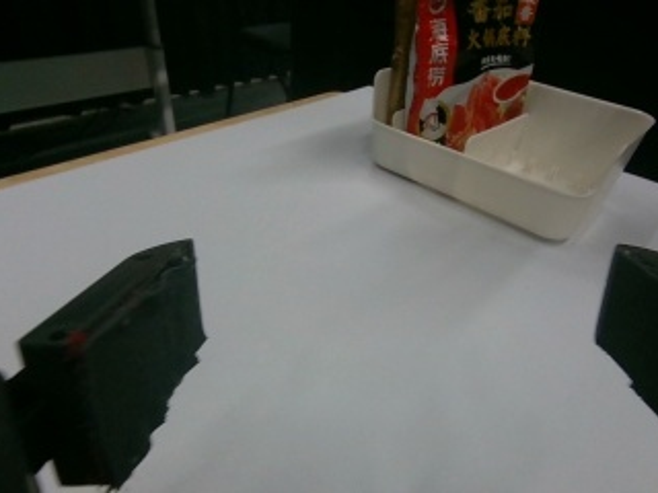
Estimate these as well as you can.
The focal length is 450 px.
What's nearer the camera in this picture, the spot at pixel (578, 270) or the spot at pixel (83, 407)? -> spot at pixel (83, 407)
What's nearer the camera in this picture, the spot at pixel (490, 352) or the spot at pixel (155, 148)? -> spot at pixel (490, 352)
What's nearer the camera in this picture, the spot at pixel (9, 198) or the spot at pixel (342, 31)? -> spot at pixel (9, 198)
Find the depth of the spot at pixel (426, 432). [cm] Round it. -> 23
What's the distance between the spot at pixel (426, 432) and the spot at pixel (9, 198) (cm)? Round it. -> 37
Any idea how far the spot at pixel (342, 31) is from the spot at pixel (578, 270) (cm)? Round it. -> 129
